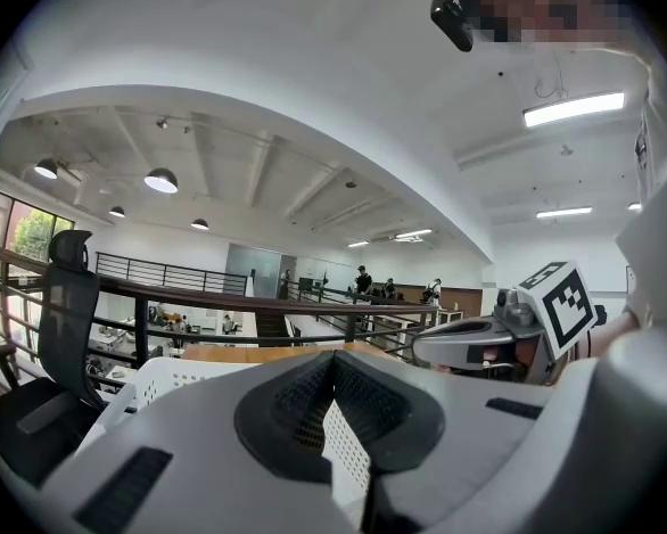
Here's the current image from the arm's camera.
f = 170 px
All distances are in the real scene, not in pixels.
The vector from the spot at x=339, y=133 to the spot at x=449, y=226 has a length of 2.0 m.
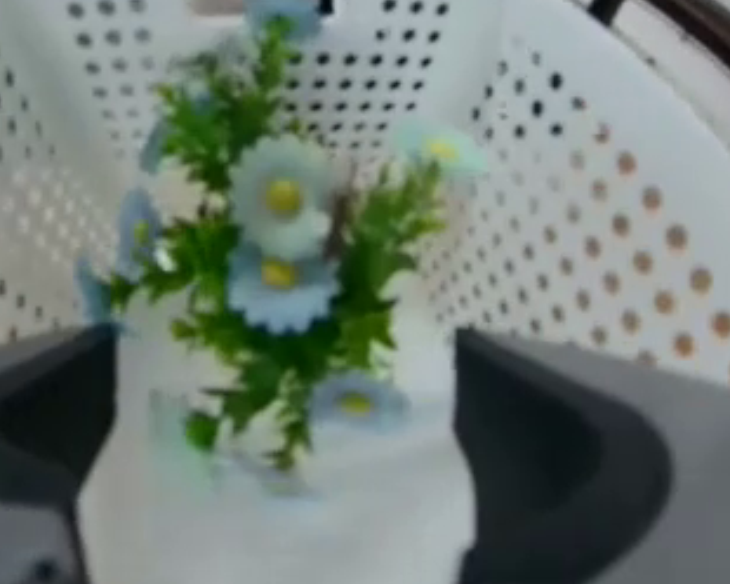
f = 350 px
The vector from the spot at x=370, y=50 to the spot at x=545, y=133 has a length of 0.1 m.
